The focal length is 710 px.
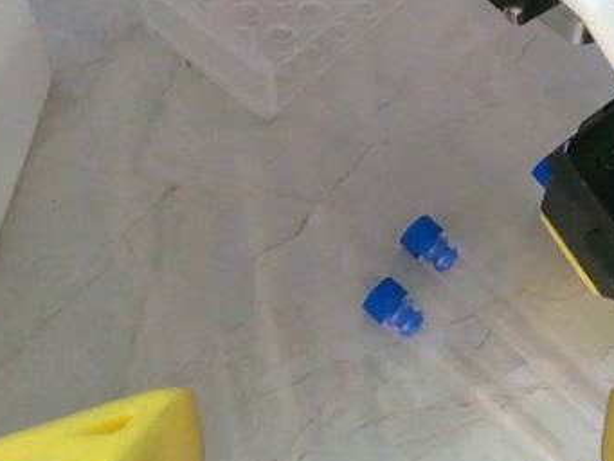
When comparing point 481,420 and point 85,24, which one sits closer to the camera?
point 481,420

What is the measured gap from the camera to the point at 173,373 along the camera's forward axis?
259 millimetres

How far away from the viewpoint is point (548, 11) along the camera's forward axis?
7.46 inches

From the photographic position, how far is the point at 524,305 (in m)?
0.268

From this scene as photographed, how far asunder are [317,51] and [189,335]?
13.7cm

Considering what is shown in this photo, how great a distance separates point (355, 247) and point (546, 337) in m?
0.080

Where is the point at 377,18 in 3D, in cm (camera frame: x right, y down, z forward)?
(3.3, -10.0, 32.7)

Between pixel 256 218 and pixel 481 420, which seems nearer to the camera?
pixel 481 420

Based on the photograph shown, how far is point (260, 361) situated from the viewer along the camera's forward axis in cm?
26.0

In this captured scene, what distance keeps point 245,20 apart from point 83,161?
9.1cm

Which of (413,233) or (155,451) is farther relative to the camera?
(413,233)

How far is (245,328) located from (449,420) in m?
0.079

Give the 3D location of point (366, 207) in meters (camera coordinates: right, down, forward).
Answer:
(0.024, -0.009, 0.286)

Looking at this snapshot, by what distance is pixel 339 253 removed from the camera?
277 mm

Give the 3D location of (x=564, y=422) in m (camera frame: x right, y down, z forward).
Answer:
(0.092, 0.068, 0.249)

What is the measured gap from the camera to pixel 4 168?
27.0cm

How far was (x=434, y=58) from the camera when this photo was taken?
319mm

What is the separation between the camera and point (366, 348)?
26.1cm

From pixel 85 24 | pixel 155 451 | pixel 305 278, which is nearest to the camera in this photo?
pixel 155 451

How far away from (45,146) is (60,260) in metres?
0.051

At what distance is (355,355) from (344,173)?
0.248 ft

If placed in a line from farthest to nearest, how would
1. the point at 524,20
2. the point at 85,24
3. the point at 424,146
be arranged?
the point at 85,24 → the point at 424,146 → the point at 524,20

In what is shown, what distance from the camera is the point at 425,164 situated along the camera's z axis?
294 millimetres
